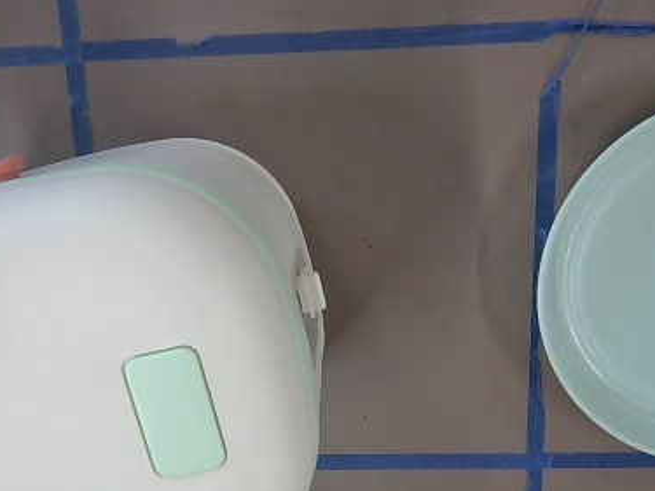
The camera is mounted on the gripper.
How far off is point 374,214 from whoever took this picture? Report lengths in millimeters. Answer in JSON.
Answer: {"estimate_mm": 433}
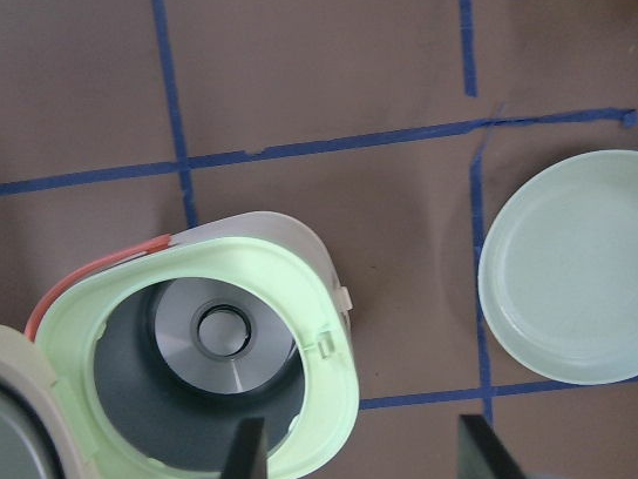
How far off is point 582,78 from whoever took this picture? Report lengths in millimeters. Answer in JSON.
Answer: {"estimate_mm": 434}
